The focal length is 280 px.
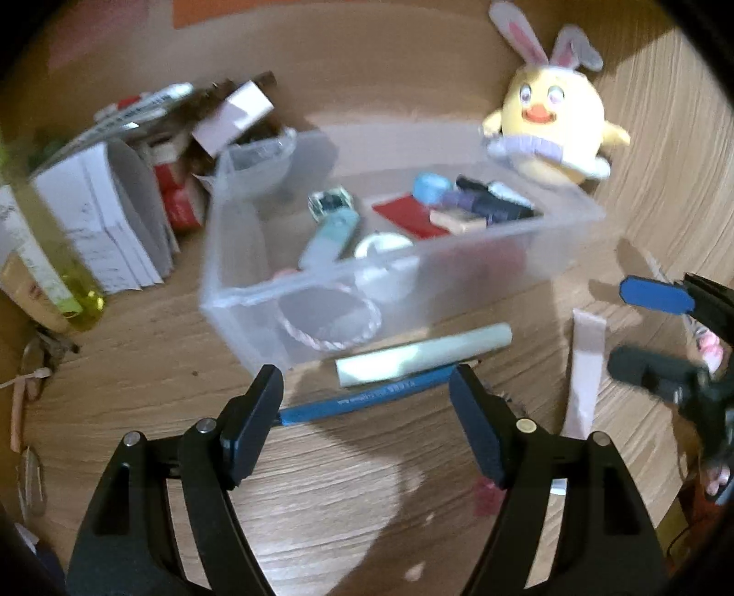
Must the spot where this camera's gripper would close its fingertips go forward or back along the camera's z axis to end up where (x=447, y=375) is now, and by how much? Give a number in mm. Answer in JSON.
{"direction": "forward", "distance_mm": 19}

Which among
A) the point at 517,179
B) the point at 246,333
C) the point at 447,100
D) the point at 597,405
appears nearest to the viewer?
the point at 246,333

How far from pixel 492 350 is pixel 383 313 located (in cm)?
8.0

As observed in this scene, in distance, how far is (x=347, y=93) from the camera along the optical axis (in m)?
0.269

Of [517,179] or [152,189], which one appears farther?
[517,179]

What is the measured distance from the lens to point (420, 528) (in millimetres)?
101

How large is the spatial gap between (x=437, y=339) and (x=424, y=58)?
33.4 centimetres

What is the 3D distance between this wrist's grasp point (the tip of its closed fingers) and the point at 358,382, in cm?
1.9

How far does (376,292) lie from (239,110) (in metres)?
0.208

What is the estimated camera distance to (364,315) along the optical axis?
0.136 metres

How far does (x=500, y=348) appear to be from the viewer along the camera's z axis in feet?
0.545

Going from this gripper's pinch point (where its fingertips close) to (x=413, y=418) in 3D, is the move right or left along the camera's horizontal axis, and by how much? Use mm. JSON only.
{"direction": "right", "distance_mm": 25}

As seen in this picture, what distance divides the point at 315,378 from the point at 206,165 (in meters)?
0.214

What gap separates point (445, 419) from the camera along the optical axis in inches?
5.45

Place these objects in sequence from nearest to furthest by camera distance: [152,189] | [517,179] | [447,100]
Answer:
[152,189], [517,179], [447,100]

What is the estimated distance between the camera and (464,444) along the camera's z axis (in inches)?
5.08

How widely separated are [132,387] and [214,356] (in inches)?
2.85

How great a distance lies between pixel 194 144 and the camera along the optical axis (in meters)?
0.200

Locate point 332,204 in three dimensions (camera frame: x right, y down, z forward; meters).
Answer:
(-0.029, -0.080, 0.234)

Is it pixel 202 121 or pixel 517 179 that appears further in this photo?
pixel 517 179

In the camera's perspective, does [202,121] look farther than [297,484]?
Yes

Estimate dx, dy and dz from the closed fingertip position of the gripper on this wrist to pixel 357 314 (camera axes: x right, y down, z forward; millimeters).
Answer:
(-4, -26, 2)

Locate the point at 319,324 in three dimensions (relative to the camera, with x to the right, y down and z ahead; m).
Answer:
(-0.021, 0.013, 0.126)

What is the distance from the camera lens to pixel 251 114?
0.642 feet

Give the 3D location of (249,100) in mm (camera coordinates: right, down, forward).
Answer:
(-102, -171, 187)

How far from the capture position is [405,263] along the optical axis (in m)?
0.113

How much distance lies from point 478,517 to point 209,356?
182 mm
